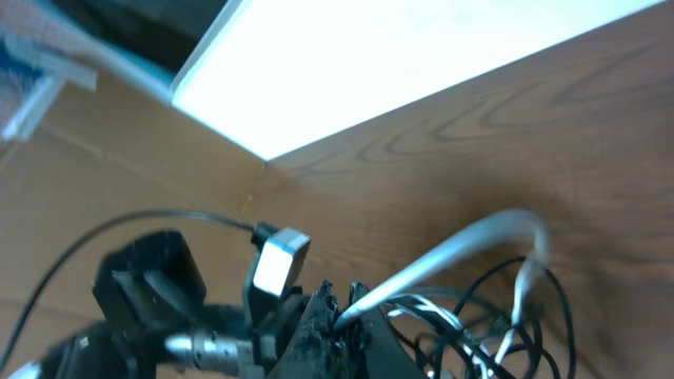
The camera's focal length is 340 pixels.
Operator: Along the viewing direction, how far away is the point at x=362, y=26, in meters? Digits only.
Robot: 0.584
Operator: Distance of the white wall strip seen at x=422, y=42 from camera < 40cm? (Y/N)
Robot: N
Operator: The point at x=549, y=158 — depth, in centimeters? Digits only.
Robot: 42.1
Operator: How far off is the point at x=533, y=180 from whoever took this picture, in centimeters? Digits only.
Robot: 42.4
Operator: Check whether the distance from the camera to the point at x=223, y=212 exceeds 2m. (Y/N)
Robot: N
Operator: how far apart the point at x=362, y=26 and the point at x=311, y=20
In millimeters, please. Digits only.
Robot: 96
